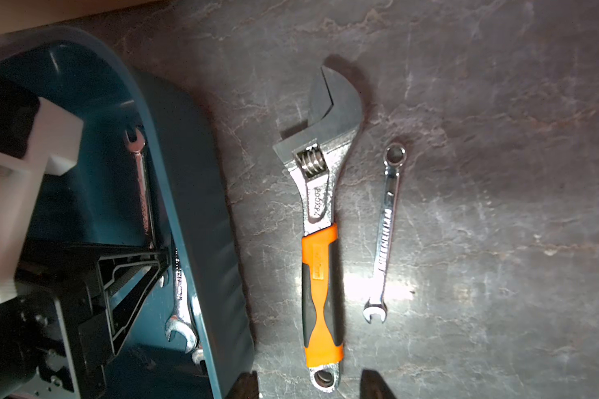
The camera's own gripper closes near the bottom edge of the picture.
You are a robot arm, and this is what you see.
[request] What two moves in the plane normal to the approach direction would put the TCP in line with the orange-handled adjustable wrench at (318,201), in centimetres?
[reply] Right by 0.6 cm / up by 2.9 cm
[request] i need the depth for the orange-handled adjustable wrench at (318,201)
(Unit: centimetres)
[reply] 16.9 cm
